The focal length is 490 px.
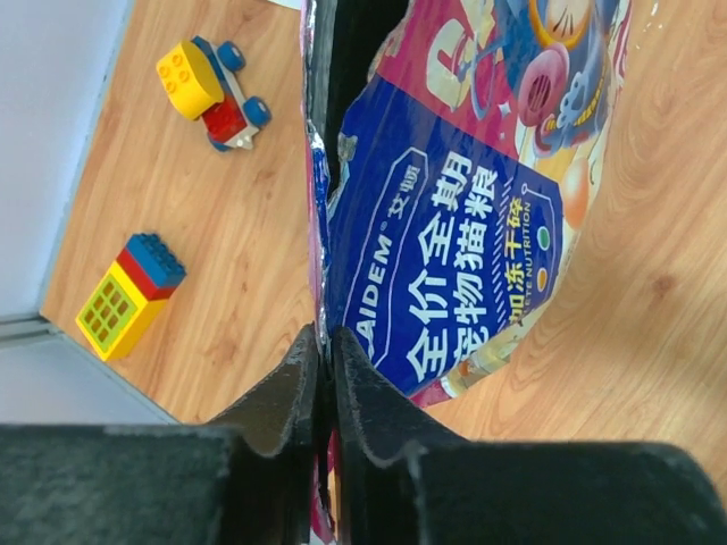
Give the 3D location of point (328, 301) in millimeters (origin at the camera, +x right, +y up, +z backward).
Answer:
(-10, -8, -134)

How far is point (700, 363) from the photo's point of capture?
1.199 ft

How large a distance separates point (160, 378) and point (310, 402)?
1.689 ft

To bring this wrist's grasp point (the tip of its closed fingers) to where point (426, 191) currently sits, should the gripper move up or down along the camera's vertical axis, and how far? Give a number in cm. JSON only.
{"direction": "up", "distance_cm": 4.5}

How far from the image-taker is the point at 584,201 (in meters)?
0.28

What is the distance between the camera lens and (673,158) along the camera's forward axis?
0.36 m

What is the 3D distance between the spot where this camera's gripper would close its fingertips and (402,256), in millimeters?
36

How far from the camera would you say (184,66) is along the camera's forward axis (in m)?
0.41

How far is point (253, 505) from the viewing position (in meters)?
0.03

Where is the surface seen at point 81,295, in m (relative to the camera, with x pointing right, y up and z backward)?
(-0.349, -0.029, -0.583)

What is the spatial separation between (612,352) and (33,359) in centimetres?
64.3

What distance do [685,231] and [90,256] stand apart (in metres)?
0.60

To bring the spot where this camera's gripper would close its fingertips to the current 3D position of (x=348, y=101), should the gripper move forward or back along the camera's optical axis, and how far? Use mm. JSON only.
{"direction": "back", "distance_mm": 26}

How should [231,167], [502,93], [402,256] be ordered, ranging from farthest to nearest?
[231,167] → [502,93] → [402,256]

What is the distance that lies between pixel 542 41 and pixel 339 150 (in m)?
0.12

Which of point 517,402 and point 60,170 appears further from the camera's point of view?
point 60,170

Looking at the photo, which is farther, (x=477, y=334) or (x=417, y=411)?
(x=477, y=334)

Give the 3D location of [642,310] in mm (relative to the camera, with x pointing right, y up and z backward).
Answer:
(206, -28, -376)

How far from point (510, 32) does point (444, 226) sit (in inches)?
2.83

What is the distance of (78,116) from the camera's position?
0.56 m

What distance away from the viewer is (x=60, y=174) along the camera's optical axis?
57.6cm

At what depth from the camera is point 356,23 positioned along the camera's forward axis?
0.387ft

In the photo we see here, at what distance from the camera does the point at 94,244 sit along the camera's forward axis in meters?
0.57

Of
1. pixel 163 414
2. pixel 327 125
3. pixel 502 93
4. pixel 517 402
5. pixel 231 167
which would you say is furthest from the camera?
pixel 163 414

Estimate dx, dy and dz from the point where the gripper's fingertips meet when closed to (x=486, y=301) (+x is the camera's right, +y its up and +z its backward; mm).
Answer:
(62, 7, -57)

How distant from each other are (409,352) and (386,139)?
72 millimetres

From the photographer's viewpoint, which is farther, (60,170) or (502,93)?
(60,170)
